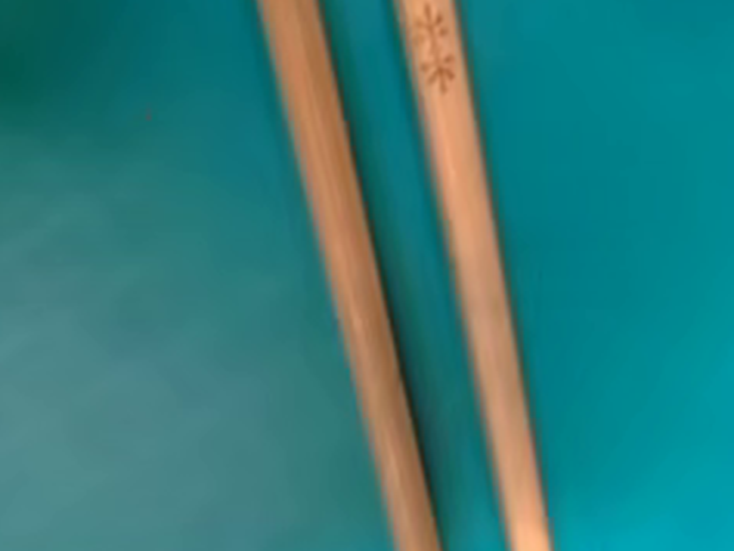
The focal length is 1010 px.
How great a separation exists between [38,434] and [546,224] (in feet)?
0.274

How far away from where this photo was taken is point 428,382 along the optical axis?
16.0 cm

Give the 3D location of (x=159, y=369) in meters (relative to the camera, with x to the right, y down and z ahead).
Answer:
(-0.031, 0.014, 0.152)

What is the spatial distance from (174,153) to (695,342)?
88 millimetres

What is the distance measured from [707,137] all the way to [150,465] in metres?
0.099

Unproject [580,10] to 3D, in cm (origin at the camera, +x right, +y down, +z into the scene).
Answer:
(2.9, -3.6, 13.8)

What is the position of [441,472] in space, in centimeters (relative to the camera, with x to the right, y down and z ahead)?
(1.2, 3.3, 16.8)

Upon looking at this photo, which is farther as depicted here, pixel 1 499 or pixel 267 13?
pixel 1 499

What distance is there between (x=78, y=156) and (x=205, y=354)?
0.116ft

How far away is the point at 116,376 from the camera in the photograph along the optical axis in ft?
0.495

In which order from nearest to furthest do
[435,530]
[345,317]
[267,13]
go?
[267,13] → [345,317] → [435,530]

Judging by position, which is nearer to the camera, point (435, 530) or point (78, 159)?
point (78, 159)

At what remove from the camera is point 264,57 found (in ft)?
0.440

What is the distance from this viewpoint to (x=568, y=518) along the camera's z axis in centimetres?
17.6

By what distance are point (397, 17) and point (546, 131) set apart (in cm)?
2.8

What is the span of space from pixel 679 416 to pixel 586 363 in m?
0.021

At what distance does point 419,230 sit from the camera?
0.148 meters

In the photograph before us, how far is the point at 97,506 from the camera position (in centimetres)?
16.0

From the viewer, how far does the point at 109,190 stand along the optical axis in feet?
0.455

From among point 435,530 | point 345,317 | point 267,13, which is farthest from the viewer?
point 435,530

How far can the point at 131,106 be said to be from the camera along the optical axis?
0.134 m

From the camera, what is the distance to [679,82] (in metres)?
0.145
